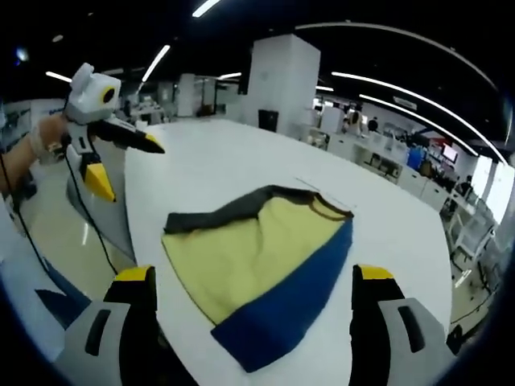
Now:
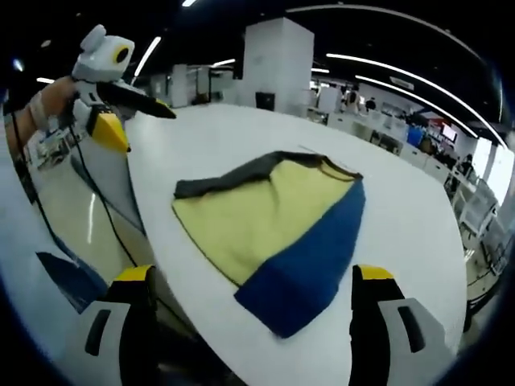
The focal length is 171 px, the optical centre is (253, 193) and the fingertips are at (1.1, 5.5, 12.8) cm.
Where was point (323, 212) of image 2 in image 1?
[305, 257]
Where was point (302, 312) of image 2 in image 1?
[269, 353]
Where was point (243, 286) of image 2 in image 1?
[219, 325]
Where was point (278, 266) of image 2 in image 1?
[253, 313]
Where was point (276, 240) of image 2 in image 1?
[255, 285]
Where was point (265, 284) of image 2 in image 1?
[239, 327]
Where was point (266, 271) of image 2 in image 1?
[241, 316]
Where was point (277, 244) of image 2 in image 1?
[255, 289]
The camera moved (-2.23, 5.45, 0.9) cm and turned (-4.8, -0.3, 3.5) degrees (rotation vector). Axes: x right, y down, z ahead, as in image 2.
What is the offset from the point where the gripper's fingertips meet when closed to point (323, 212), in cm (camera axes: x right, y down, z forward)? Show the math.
Same point in image 1: (305, 257)
Lens distortion: too large to triangulate
Depth by eye: about 30.2 cm
Right of the camera: about 13.0 cm
Down from the camera: about 3.6 cm
From the fingertips = (right, down, depth) - fingertips = (13.0, 3.6, 30.2) - (1.1, 5.5, 12.8) = (11.9, -1.9, 17.4) cm
Between the fingers? no
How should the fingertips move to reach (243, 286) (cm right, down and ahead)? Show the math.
Same point in image 1: (219, 325)
Lens distortion: too large to triangulate
Depth by eye: about 18.2 cm
Right of the camera: about -1.3 cm
Down from the camera: about 11.1 cm
From the fingertips = (right, down, depth) - fingertips = (-1.3, 11.1, 18.2) - (1.1, 5.5, 12.8) = (-2.4, 5.6, 5.4) cm
Between the fingers? no
